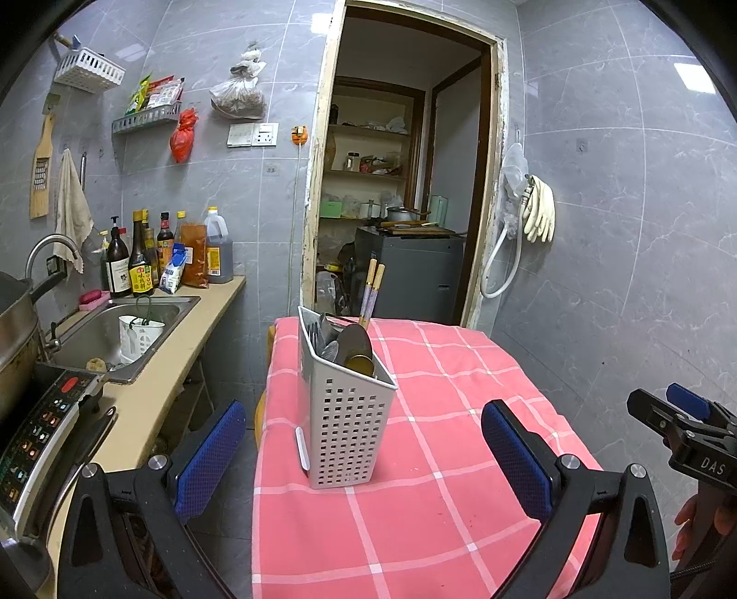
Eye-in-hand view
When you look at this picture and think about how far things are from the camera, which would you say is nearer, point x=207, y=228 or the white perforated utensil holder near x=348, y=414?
The white perforated utensil holder near x=348, y=414.
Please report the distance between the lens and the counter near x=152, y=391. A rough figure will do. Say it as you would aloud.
Thirty-four centimetres.
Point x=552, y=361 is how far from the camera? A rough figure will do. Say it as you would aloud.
Eighty-five centimetres.
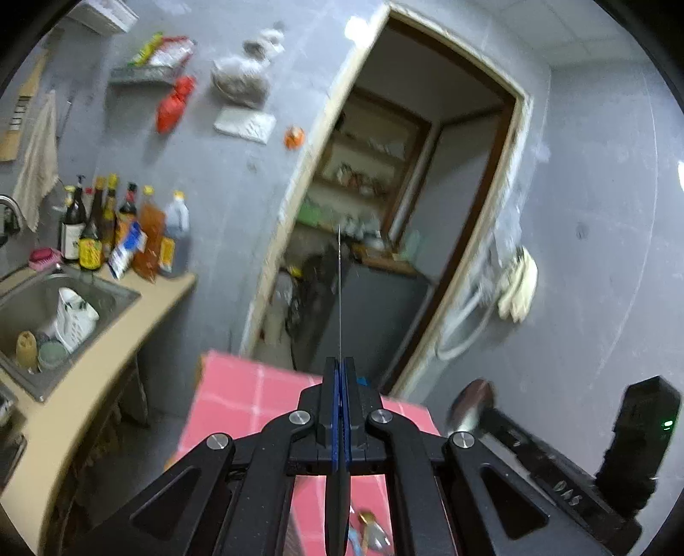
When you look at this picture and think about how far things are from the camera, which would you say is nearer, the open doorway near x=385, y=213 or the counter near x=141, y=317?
The counter.
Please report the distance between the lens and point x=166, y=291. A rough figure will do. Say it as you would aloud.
Sixty-one centimetres.
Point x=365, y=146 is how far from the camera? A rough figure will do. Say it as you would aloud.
One hundred eighty-three centimetres.
